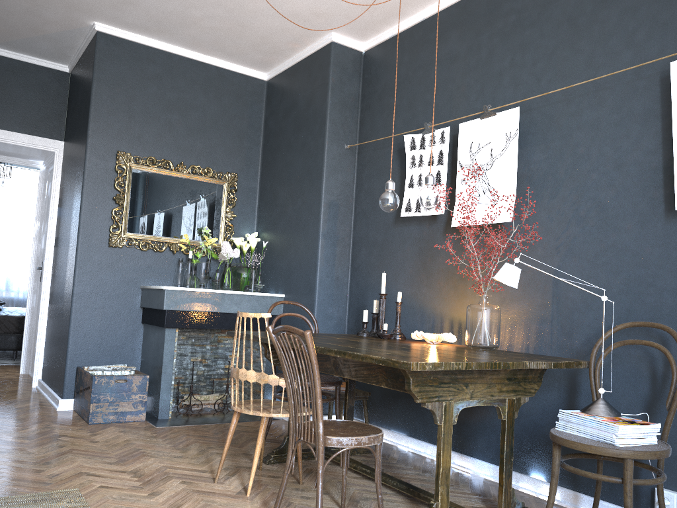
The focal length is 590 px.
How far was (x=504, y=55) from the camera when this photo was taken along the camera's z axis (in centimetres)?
349

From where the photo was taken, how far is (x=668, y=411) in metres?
2.34

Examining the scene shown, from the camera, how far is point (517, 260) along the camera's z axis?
2626 mm

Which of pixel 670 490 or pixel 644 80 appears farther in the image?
pixel 644 80

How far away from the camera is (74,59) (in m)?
5.31

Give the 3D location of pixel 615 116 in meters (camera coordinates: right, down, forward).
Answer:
(1.35, -0.72, 2.86)

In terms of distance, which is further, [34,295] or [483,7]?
[34,295]

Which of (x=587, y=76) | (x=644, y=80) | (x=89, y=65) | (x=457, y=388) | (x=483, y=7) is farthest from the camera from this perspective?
(x=89, y=65)

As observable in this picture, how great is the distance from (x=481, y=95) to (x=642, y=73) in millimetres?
1014

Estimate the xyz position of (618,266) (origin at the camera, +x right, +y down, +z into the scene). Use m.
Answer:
(1.33, 0.01, 2.78)

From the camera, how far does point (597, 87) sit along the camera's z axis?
2.96 meters

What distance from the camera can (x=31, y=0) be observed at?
4.30m

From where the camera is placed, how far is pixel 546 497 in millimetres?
2942

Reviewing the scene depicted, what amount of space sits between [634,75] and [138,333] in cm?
389

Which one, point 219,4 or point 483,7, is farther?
point 219,4

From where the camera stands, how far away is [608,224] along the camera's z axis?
2.84 m

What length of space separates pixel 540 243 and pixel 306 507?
1.80 meters

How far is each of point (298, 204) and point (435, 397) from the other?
2701 millimetres

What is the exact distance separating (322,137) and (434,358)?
8.71 feet

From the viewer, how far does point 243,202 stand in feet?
17.4

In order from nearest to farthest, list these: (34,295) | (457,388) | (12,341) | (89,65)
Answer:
(457,388)
(89,65)
(34,295)
(12,341)

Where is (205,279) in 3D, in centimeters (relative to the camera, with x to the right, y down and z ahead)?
(-110, 13, 484)

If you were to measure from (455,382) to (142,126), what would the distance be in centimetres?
355
